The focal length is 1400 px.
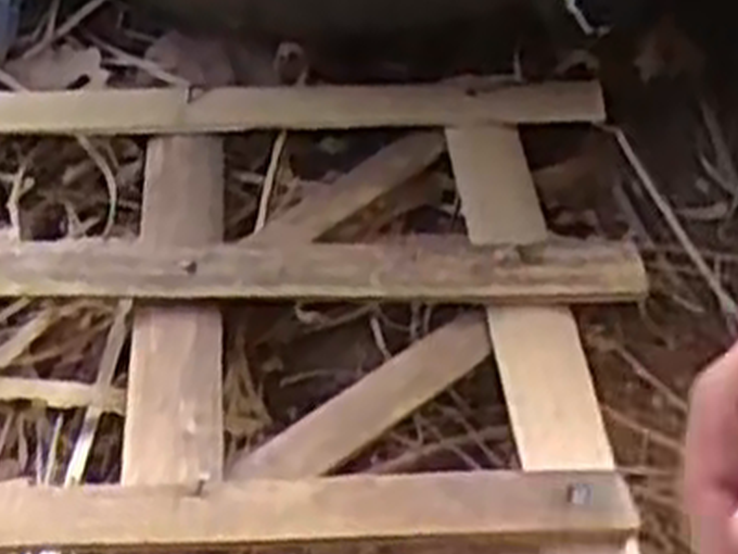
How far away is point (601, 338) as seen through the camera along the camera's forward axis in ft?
1.906

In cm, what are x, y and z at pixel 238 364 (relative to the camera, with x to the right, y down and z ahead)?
(-4.9, 3.3, 53.2)

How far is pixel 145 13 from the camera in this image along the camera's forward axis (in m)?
0.690

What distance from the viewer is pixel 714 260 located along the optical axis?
0.612 metres

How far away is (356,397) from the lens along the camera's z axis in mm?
495

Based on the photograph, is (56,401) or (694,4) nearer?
(56,401)

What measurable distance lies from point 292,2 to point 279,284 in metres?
0.134

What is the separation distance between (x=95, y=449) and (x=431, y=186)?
195mm

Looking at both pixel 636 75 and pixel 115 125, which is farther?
pixel 636 75

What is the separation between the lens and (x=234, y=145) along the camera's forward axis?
62.0 cm

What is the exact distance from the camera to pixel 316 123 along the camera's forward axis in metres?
0.616

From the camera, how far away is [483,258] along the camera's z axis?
540mm

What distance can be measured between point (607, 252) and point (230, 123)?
177 millimetres

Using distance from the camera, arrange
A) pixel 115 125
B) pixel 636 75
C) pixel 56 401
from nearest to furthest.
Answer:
1. pixel 56 401
2. pixel 115 125
3. pixel 636 75

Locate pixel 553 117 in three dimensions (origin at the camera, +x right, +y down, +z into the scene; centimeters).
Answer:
(8.2, -7.2, 62.8)

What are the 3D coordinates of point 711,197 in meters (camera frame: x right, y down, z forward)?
(0.158, -0.037, 0.656)

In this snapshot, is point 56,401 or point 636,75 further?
point 636,75

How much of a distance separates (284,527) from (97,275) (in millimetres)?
135

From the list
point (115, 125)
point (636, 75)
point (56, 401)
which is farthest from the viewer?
point (636, 75)

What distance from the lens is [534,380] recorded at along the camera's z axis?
510mm

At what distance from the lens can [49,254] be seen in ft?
1.711

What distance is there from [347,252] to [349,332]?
0.041 metres

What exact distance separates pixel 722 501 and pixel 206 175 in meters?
0.337
